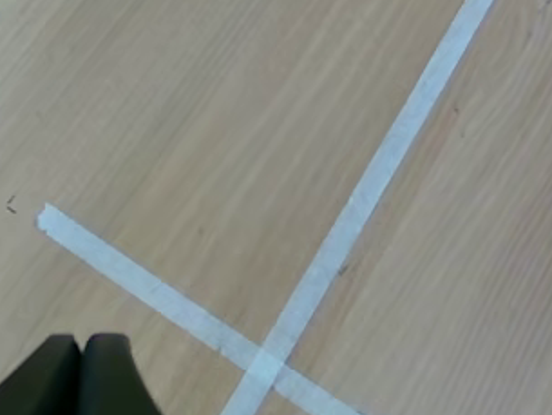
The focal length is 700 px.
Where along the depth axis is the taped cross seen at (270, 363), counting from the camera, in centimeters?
Around 30.5 centimeters.
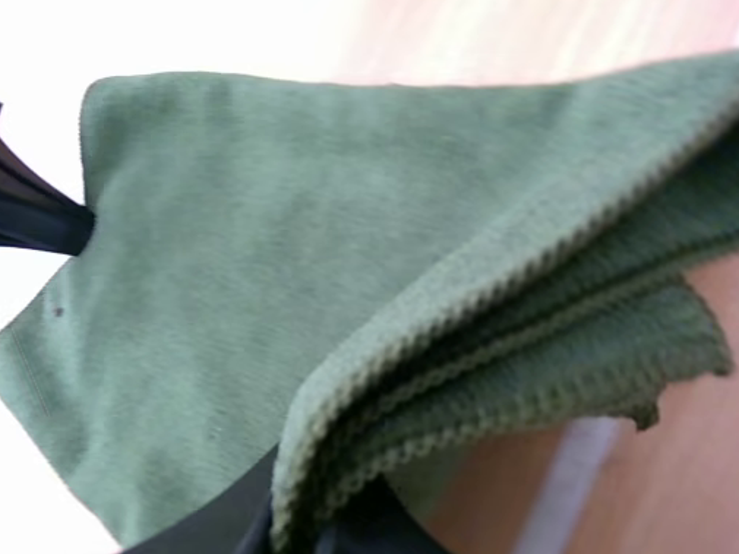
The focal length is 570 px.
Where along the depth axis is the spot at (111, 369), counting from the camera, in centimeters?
Around 26.4 centimeters.
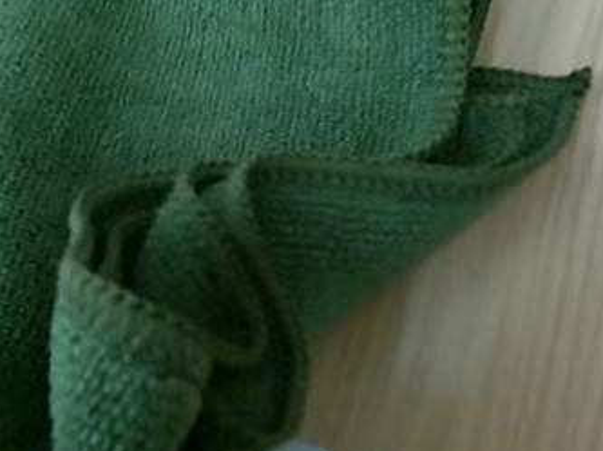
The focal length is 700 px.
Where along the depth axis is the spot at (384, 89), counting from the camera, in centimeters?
Around 13.9 centimeters.
